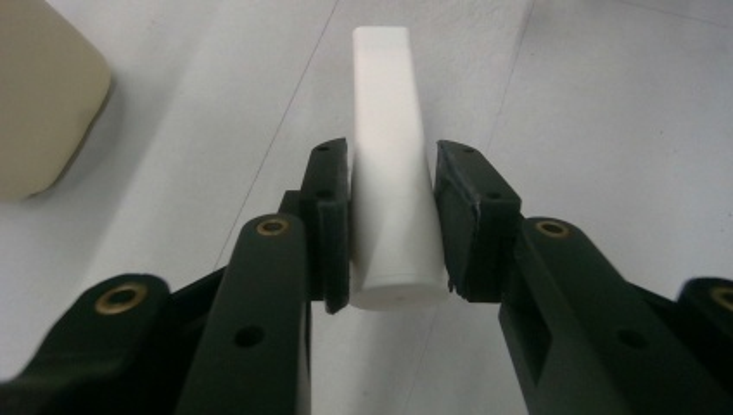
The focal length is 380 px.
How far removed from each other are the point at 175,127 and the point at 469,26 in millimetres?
148

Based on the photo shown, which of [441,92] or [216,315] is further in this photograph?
[441,92]

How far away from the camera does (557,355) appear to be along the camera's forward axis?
61 mm

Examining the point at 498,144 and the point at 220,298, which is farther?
the point at 498,144

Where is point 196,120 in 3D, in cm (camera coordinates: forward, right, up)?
(17.6, -8.0, 4.1)

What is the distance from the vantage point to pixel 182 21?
190 millimetres

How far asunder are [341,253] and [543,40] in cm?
15.6

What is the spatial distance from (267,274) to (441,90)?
135 millimetres

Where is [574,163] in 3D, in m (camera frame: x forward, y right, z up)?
(0.160, 0.089, 0.019)

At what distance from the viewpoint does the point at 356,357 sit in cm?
14.5

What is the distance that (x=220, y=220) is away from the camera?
163 mm

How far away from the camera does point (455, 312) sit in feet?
0.484

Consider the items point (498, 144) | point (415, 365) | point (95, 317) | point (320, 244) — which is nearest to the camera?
point (95, 317)

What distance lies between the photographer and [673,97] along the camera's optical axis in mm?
165

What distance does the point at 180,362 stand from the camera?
6.5cm

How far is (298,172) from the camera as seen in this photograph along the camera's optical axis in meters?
0.166

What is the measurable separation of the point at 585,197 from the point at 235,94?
163 millimetres
